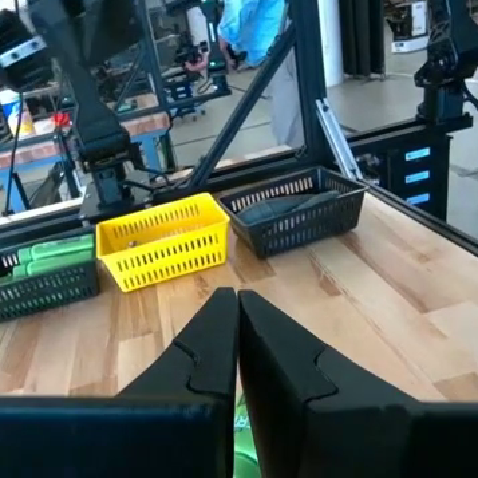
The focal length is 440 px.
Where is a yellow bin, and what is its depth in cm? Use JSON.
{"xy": [161, 243], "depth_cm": 48.2}
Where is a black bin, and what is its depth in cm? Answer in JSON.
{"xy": [297, 228], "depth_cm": 50.3}
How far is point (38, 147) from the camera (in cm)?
171.1
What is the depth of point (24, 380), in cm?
40.2
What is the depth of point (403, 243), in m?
0.477
